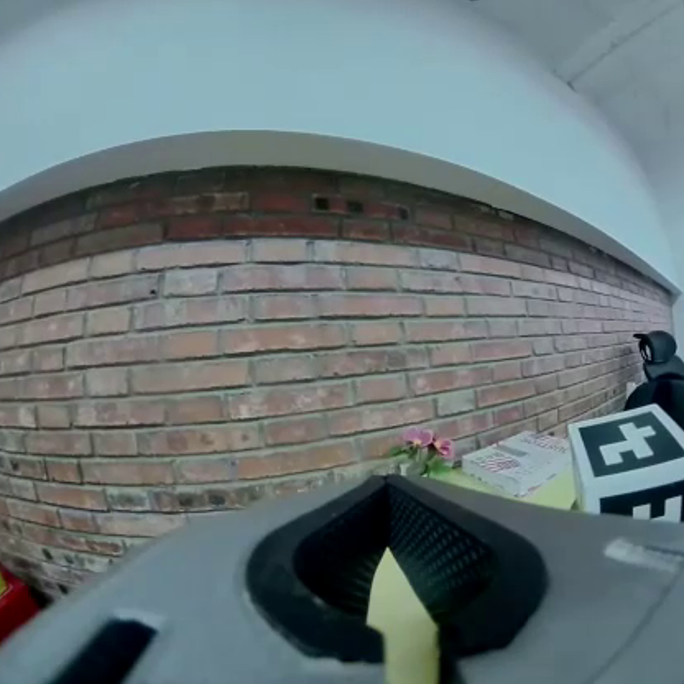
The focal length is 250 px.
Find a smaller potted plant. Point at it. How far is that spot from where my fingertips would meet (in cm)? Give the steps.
Where the fingertips would meet: at (390, 473), depth ≈ 11.0 cm
Smaller potted plant: at (426, 454), depth ≈ 40.1 cm
Forward = object depth - fingertip depth = 40.1 - 11.0 = 29.1 cm
Right of the fingertips ≈ 8.1 cm
Down from the fingertips ≈ 10.9 cm
Total distance = √(forward² + right² + down²) = √(29.1² + 8.1² + 10.9²) = 32.1 cm
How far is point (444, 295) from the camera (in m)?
0.57
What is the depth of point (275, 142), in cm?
34.4
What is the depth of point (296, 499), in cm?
8.5
